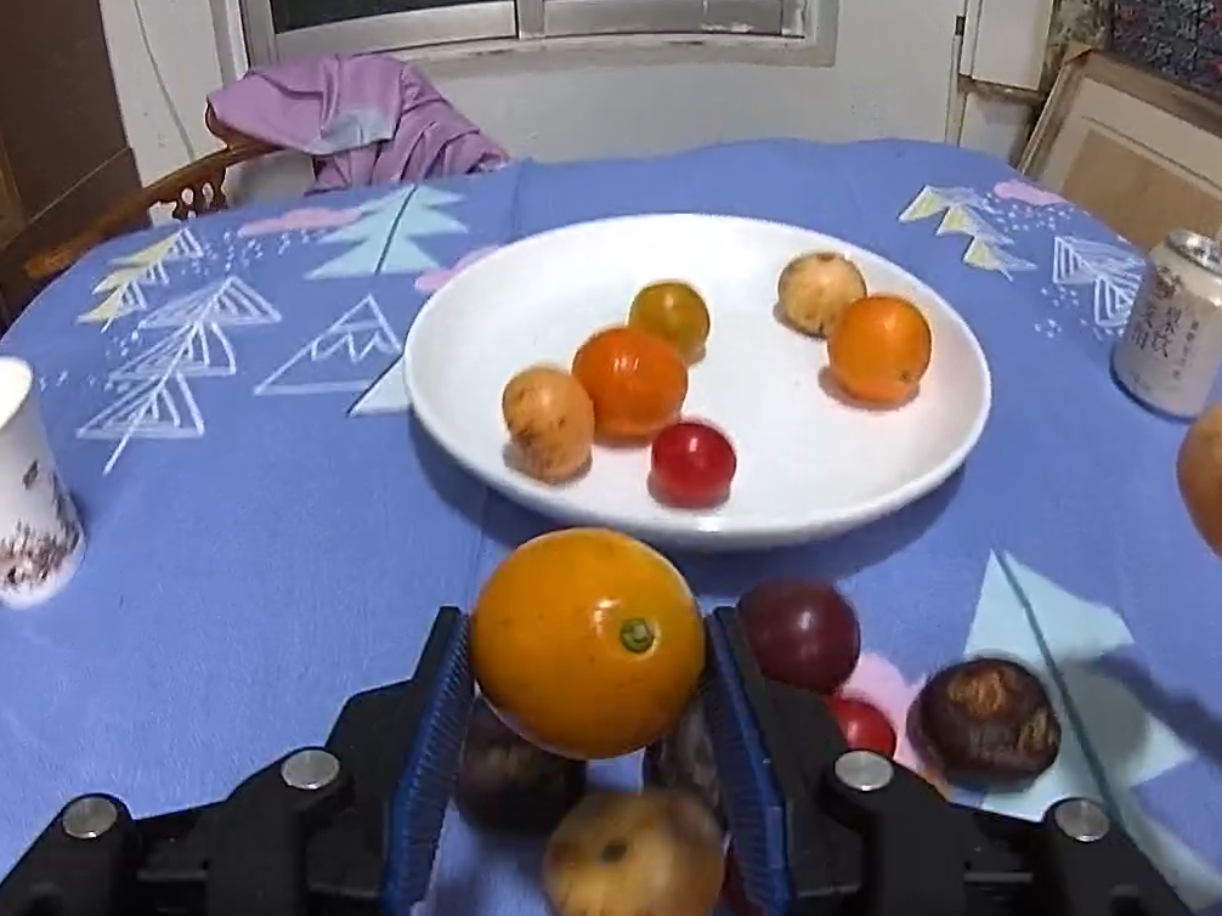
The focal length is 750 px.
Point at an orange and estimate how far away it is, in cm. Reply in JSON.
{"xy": [584, 623], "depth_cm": 10.2}
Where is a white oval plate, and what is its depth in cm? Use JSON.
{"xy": [821, 464], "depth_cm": 29.1}
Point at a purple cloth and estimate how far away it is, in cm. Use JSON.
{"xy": [368, 119], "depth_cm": 97.7}
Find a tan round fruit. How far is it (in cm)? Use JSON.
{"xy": [1205, 453], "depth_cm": 12.5}
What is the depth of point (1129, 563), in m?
0.246
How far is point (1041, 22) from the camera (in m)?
1.178
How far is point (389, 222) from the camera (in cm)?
49.9
